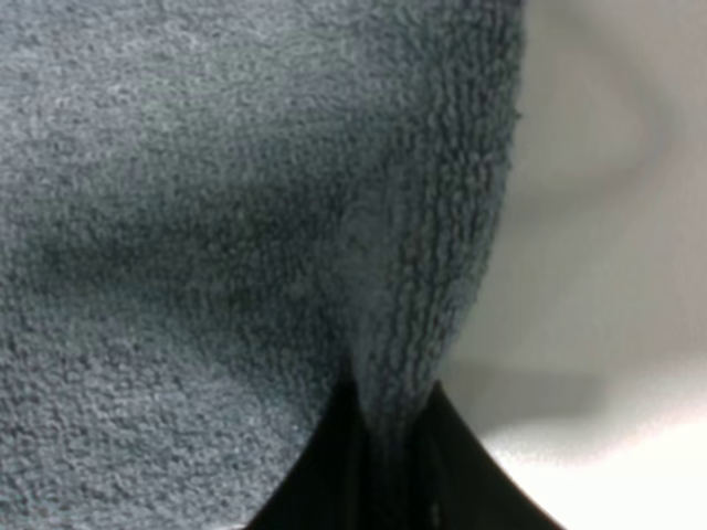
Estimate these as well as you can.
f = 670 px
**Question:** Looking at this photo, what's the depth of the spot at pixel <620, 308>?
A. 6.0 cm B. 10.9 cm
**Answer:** B

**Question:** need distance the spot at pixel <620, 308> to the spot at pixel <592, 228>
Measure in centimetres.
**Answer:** 1.4 cm

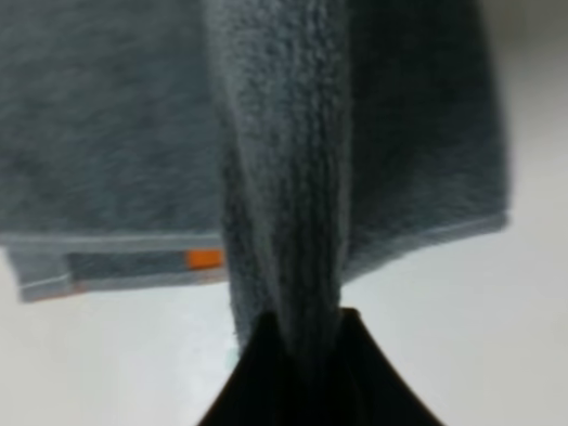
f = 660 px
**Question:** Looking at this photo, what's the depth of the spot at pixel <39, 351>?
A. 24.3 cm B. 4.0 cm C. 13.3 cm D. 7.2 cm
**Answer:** A

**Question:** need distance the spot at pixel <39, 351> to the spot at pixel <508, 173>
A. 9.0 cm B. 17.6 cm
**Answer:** B

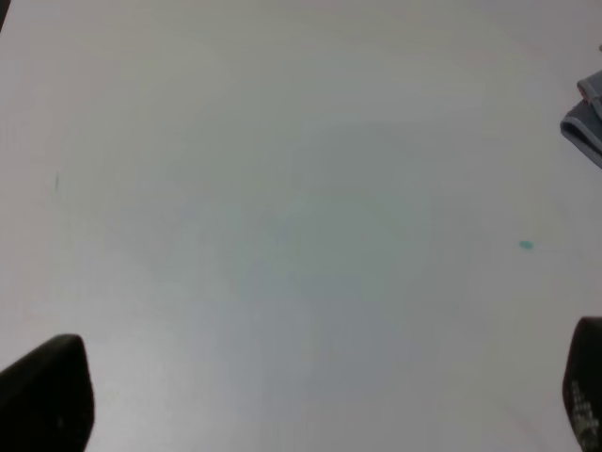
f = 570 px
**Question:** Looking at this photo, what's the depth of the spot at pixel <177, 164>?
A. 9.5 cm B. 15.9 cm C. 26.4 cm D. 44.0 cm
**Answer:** D

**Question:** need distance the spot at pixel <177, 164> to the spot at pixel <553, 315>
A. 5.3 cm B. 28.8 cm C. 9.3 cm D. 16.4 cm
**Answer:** B

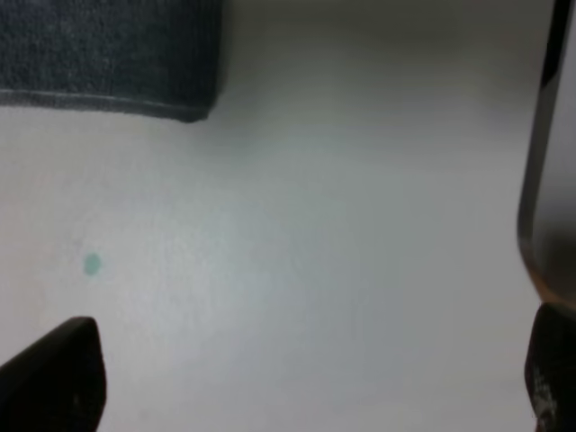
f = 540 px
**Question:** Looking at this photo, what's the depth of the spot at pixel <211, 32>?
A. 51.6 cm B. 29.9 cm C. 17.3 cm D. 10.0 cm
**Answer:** C

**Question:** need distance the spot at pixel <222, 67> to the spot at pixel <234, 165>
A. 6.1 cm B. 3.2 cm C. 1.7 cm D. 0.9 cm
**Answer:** B

